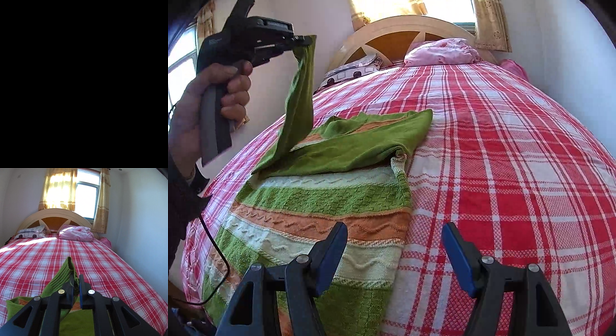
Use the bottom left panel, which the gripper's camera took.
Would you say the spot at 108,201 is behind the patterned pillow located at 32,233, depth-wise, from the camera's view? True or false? true
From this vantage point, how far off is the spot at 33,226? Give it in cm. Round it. about 135 cm
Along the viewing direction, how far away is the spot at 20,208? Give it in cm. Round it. about 112 cm
